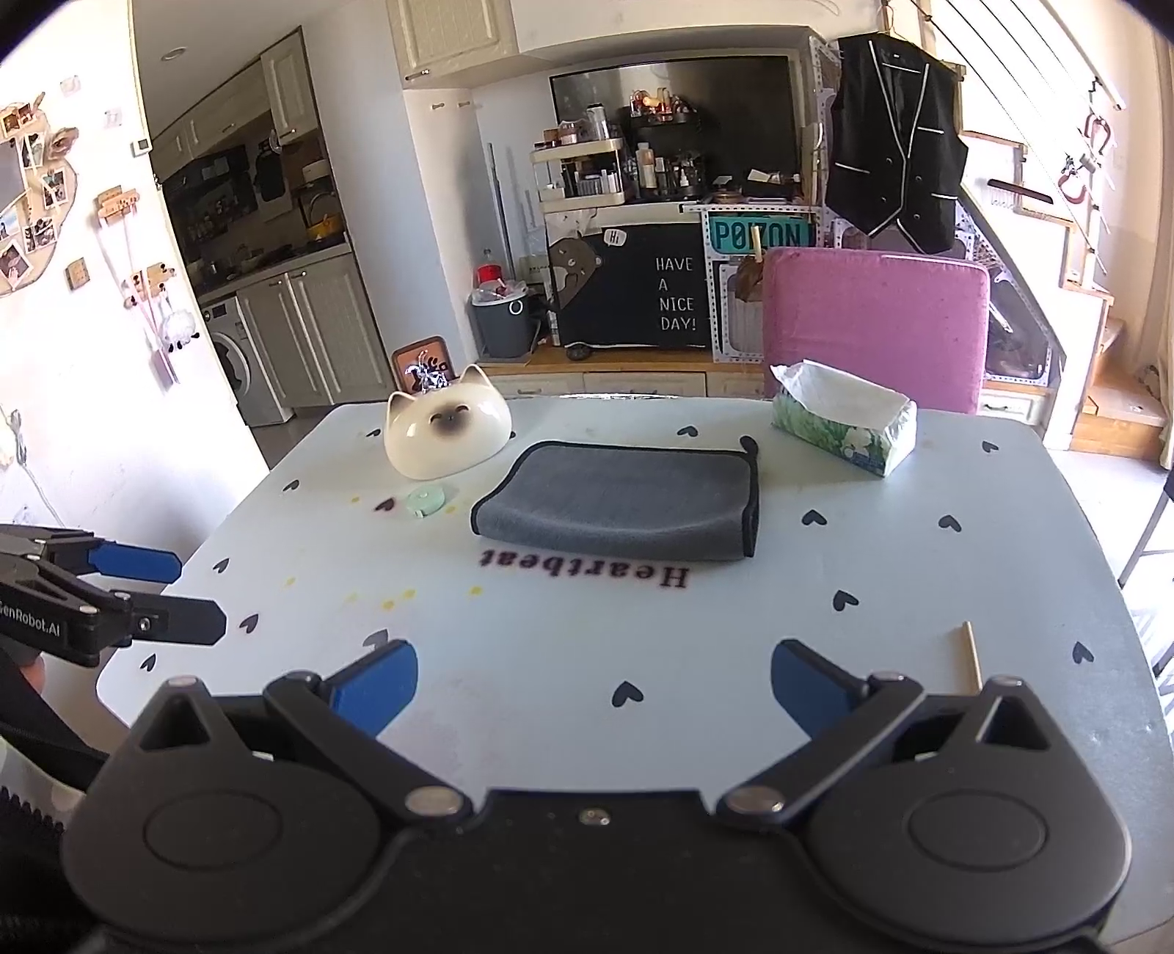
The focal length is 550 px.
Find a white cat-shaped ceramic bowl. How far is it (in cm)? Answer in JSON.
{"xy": [442, 432], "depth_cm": 67.3}
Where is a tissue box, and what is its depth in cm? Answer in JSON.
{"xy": [862, 422], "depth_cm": 55.9}
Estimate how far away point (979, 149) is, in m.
1.13
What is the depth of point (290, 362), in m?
2.51
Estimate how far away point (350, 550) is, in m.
0.62
